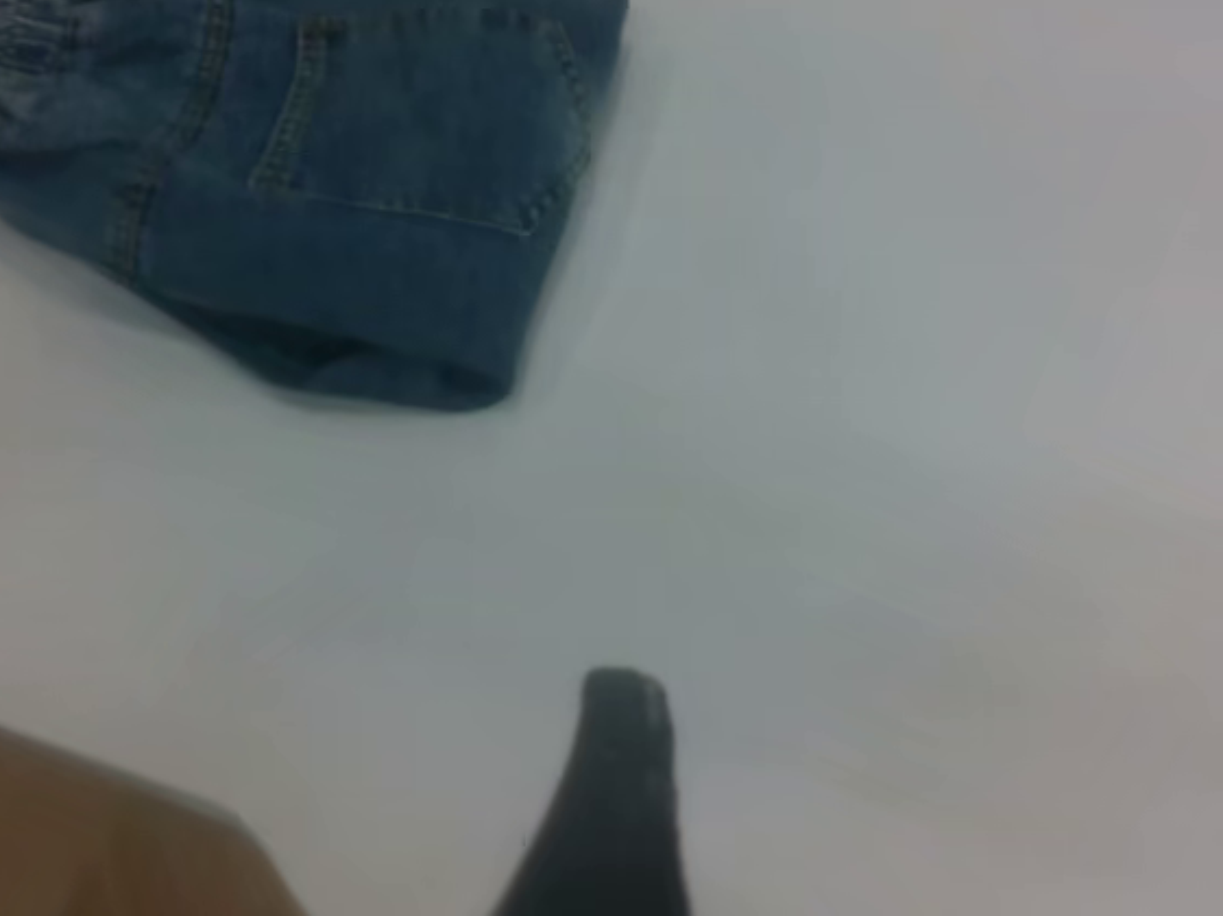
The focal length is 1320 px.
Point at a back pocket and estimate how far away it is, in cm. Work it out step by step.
Location: (445, 110)
Endpoints: (291, 85), (588, 135)
Size in pixels = √((588 − 291)² + (135 − 85)²) = 301 px
Physical size ≈ 12.2 cm
Distance = focal length × physical size / size in pixels = 1320 × 12.2 / 301 = 53.5 cm
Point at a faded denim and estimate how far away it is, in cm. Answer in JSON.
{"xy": [310, 129], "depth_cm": 51.7}
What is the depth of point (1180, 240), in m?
0.537
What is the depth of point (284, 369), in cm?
49.6
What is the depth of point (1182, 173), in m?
0.559
